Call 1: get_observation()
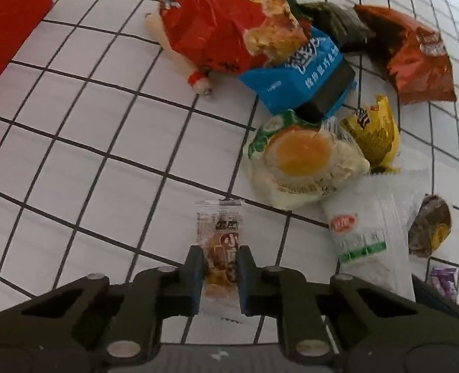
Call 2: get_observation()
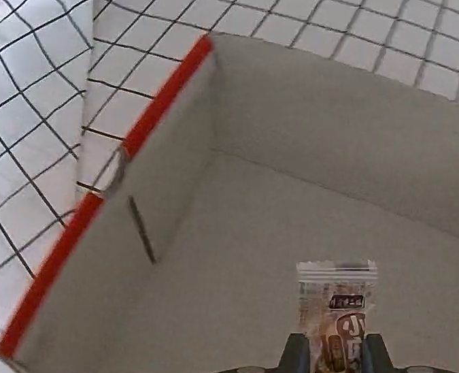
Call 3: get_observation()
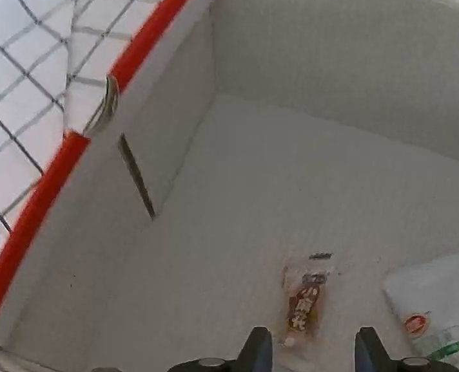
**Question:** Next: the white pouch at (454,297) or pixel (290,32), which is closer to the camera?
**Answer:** white pouch at (454,297)

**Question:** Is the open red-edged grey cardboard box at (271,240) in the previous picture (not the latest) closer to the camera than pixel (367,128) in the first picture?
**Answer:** no

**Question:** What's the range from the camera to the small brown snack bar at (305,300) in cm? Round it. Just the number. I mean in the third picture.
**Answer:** 23

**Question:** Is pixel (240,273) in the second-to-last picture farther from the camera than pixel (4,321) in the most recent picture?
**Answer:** yes

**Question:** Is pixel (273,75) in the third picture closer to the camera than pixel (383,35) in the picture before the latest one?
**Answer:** yes

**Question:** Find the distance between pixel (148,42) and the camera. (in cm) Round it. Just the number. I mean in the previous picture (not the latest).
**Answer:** 44

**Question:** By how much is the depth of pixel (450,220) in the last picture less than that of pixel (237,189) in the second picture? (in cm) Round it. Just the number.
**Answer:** 9

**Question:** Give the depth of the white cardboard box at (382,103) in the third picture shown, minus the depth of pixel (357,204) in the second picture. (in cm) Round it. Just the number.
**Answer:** -7

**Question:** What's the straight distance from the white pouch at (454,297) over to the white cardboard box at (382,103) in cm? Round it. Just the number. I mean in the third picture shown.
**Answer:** 12

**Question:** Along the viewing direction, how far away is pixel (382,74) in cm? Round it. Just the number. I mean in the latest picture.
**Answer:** 25

